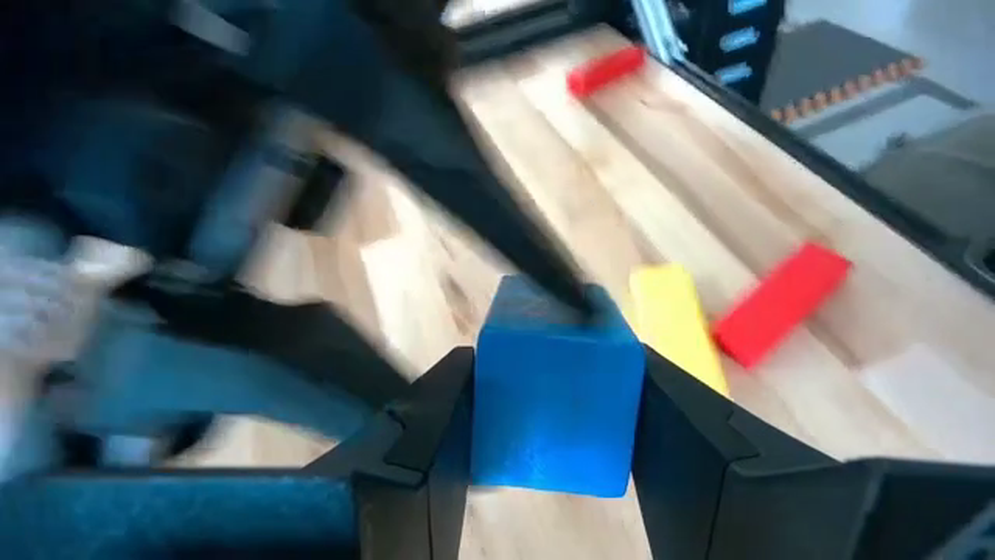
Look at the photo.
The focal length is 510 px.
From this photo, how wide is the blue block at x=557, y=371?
2.9 cm.
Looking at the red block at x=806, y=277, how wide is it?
3.0 cm.
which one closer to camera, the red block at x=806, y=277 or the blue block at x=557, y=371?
The blue block.
